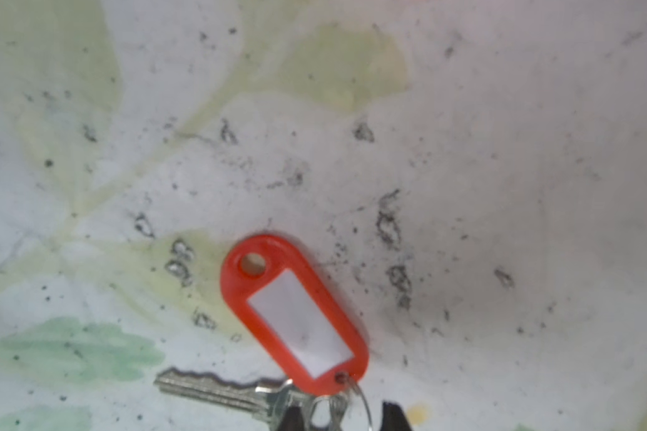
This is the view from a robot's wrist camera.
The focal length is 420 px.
sideways offset the red-tagged key vs gripper
(Unit: cm) Answer: left by 1.5 centimetres
In the gripper frame, where vertically is the red-tagged key compared with the gripper's line of pointing? (Unit: cm) Answer: up by 1.8 centimetres
How much approach distance remains between the fingertips and the red-tagged key? (Unit: cm) Answer: 2.1 centimetres
